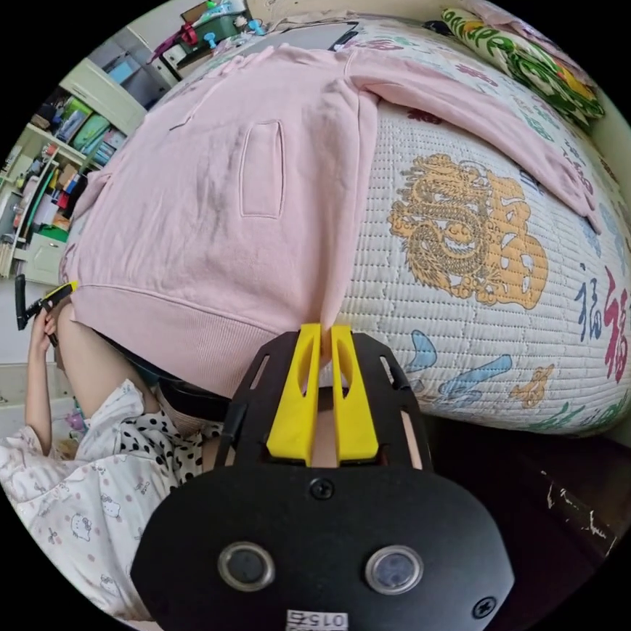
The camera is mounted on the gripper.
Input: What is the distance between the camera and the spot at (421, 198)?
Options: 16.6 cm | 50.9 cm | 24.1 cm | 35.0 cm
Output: 24.1 cm
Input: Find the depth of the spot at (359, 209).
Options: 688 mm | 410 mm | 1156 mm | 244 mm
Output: 244 mm
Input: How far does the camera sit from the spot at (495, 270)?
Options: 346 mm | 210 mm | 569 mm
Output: 210 mm
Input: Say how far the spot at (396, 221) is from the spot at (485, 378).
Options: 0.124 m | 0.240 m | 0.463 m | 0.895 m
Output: 0.240 m
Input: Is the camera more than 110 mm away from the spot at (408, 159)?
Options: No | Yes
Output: Yes
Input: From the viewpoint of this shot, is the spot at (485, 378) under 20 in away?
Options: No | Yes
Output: Yes
